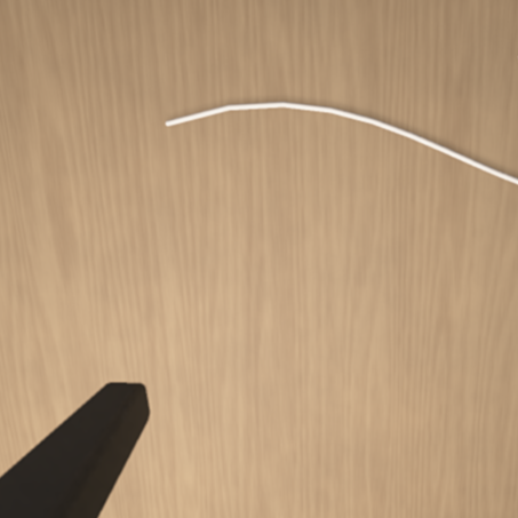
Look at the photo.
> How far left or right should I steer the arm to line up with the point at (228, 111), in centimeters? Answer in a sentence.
The horizontal offset in the image from the tool tip to the point at (228, 111) is 7.4 cm to the left.
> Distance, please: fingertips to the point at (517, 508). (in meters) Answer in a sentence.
Measured at the fingertips, my distance to the point at (517, 508) is 0.365 m.
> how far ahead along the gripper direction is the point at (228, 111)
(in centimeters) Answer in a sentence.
The gripper's remaining advance to be level with the point at (228, 111) is 26.5 cm.
